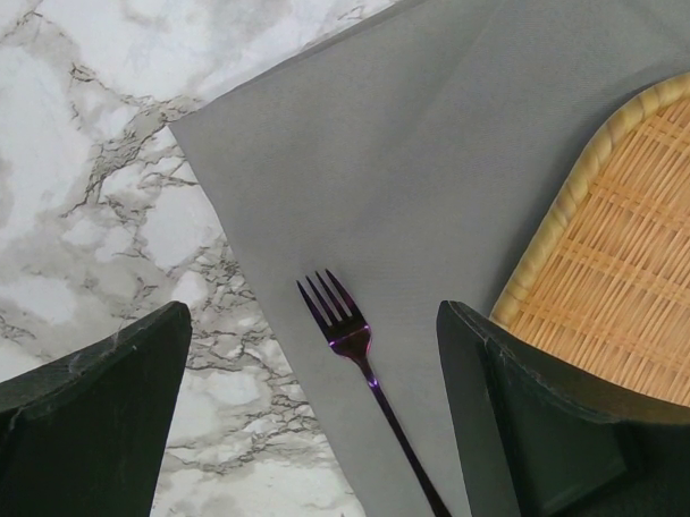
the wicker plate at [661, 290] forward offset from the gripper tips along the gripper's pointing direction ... 0.06 metres.
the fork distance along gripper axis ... 0.06 metres.
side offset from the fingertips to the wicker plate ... 0.17 metres to the right.
